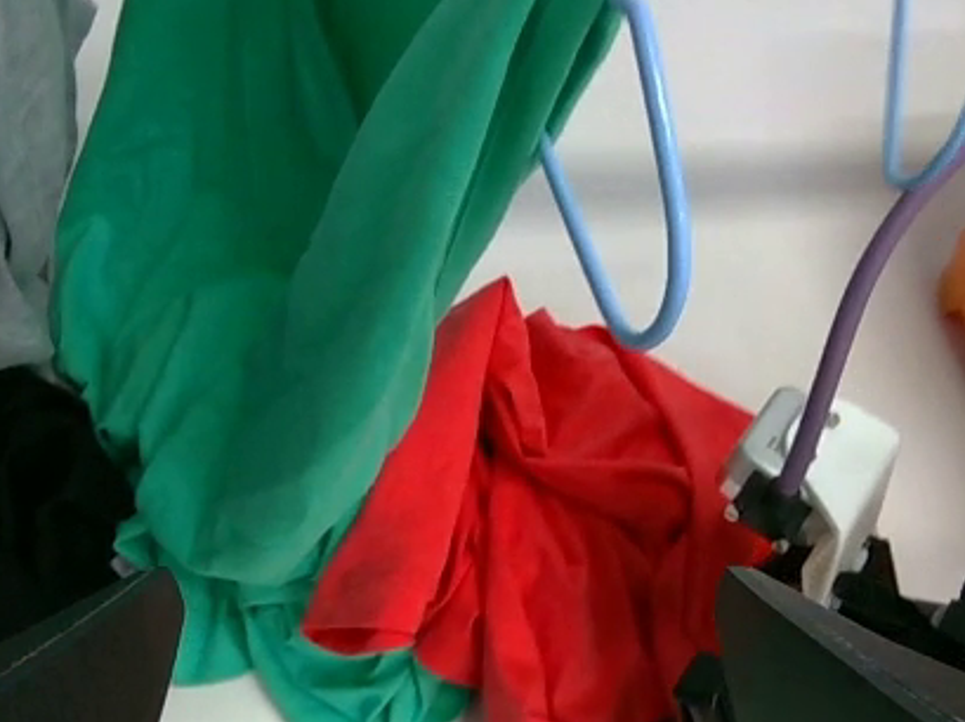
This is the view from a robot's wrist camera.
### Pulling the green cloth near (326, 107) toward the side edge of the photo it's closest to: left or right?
left

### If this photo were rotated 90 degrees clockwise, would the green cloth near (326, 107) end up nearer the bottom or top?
top

